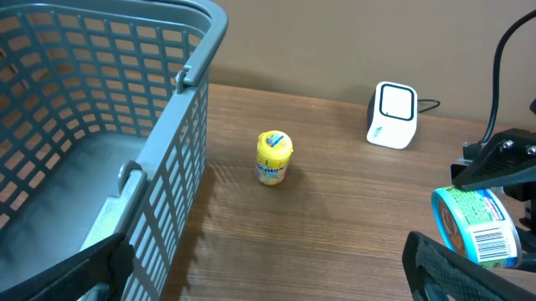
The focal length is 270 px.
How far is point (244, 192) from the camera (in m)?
0.48
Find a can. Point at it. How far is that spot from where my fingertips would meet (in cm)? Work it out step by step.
Where the fingertips would meet: at (265, 247), depth ≈ 9.5 cm
Can: at (473, 220), depth ≈ 21.2 cm
Ahead = object depth - fingertip depth = 21.2 - 9.5 = 11.7 cm
Right of the fingertips ≈ 16.3 cm
Down from the fingertips ≈ 2.1 cm
Straight-line distance = √(ahead² + right² + down²) = √(11.7² + 16.3² + 2.1²) = 20.2 cm
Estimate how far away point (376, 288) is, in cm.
39.3
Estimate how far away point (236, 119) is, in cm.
59.7
